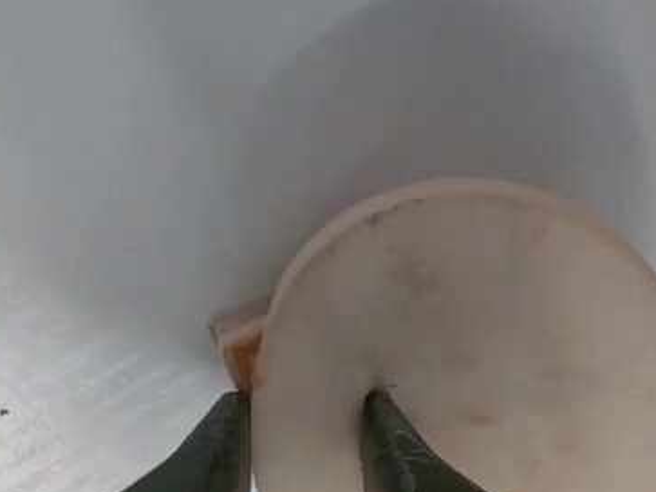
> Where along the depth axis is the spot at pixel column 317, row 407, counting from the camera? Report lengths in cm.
13.8 cm
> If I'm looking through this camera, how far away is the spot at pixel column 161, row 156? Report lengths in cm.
13.7 cm
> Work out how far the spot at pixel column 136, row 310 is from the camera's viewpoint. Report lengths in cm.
14.5 cm
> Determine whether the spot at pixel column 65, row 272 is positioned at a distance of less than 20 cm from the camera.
yes
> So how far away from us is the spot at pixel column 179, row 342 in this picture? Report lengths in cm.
15.0 cm
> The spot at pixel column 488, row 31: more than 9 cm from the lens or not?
yes
